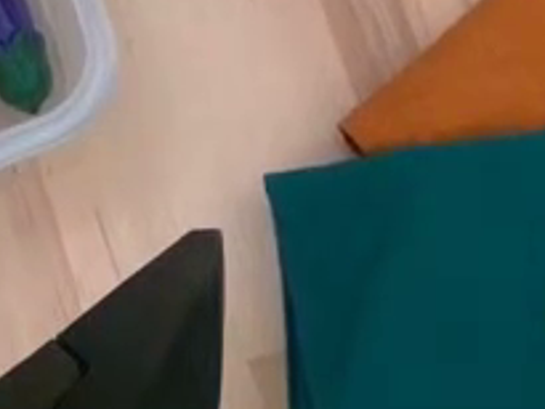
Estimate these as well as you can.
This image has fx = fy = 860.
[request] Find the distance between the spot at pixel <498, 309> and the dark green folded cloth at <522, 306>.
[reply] Approx. 0.8cm.
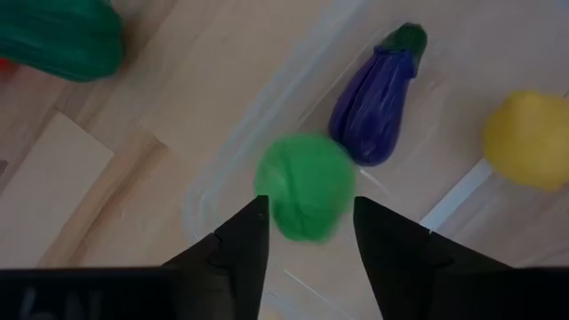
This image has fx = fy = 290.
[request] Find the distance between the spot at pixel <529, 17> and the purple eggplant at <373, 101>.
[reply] Approx. 10.7cm.
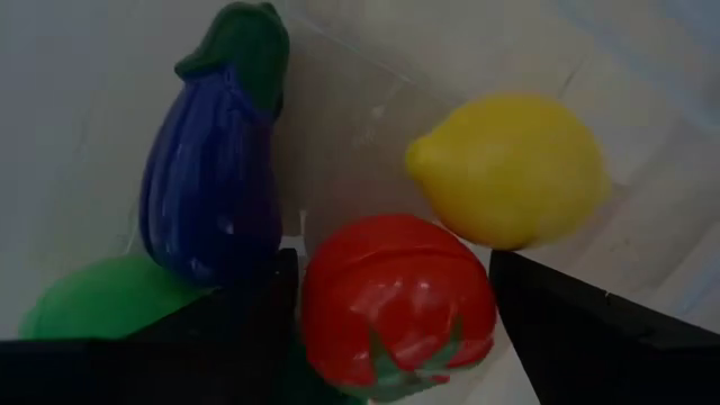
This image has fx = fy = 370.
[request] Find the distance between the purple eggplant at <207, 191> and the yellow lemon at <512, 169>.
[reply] Approx. 7.3cm.
